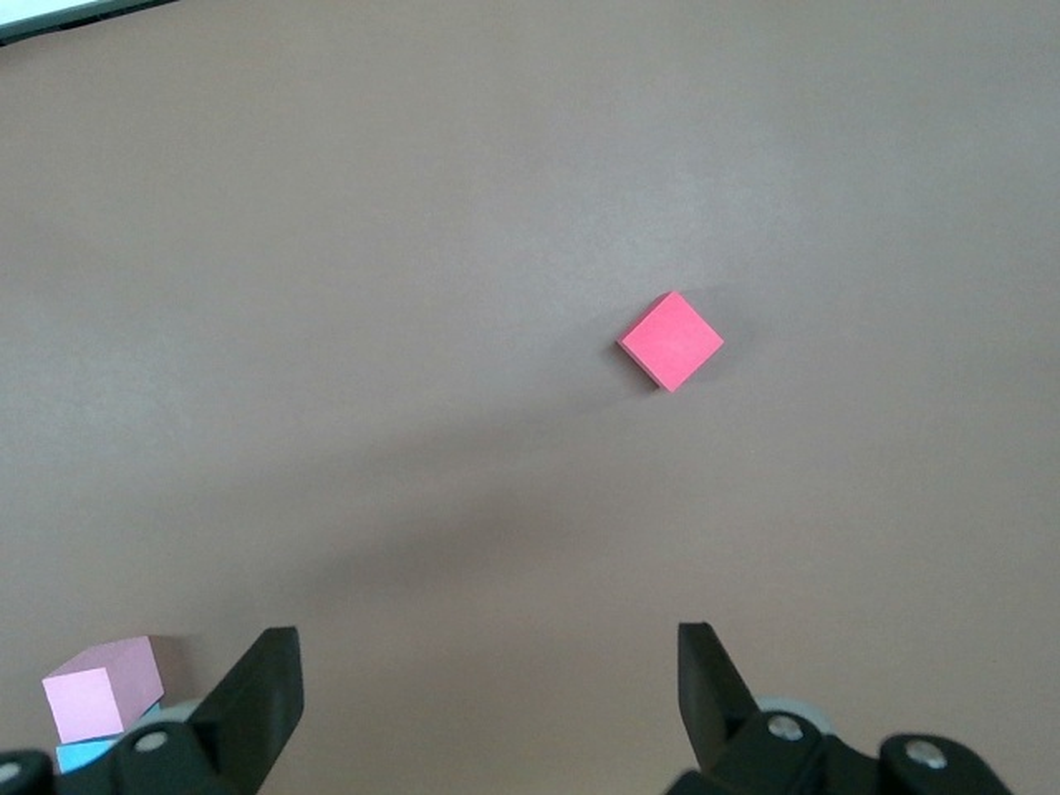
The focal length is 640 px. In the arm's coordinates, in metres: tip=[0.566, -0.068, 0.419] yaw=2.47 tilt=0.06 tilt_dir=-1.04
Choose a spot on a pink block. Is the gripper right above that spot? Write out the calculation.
Pink block: at (671, 340)
Where the gripper would land: (543, 421)
Gap right in the image ≈ 0.105 m
Gap up in the image ≈ 0.072 m
Image right, in the arm's axes = (cos(yaw), sin(yaw)) = (cos(2.47), sin(2.47)) = (-0.783, 0.622)
Image up, in the arm's axes = (-sin(yaw), cos(yaw)) = (-0.622, -0.783)
Move = gap right × image right + gap up × image up = 0.105 × (-0.783, 0.622) + 0.072 × (-0.622, -0.783) = (-0.127, 0.009) m
New position = tip + move = (0.566, -0.068) + (-0.127, 0.009) = (0.439, -0.059) m
Distance to move = √((-0.127)² + 0.009²) = 0.127 m
Lined up (within 0.02 m)? 0.127 ≥ 0.02, so no
